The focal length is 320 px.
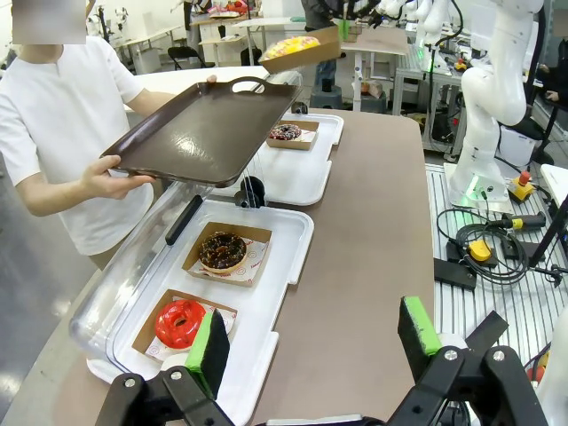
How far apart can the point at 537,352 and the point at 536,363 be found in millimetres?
44

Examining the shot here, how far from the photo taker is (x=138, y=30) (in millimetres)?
3408

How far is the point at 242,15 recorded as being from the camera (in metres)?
3.451

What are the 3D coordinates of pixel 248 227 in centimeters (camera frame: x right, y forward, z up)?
(-5.9, 64.2, -1.6)

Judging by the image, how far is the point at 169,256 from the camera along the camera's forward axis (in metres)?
0.611

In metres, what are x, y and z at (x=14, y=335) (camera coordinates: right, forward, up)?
(-1.489, 1.299, -0.653)

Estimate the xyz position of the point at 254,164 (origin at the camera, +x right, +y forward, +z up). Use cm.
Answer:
(-6.3, 86.3, 15.0)

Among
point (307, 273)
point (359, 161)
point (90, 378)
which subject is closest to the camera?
point (90, 378)

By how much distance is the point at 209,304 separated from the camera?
1.746 feet

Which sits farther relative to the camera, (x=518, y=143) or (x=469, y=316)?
(x=518, y=143)

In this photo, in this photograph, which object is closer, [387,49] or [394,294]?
[394,294]

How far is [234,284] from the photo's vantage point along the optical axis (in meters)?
0.566

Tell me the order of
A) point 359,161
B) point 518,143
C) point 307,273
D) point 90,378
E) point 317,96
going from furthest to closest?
point 317,96 > point 518,143 > point 359,161 > point 307,273 > point 90,378

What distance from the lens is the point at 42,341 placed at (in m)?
1.304

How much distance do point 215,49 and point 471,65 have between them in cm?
332.2

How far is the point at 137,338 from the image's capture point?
0.462m

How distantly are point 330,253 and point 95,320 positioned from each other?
457mm

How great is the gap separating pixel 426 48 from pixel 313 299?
2531 mm

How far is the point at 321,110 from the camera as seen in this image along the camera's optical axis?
1.160 meters

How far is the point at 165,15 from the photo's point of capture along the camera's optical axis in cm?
348.9

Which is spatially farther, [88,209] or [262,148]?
[262,148]

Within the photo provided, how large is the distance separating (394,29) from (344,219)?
2892mm

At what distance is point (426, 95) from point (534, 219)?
6.865ft
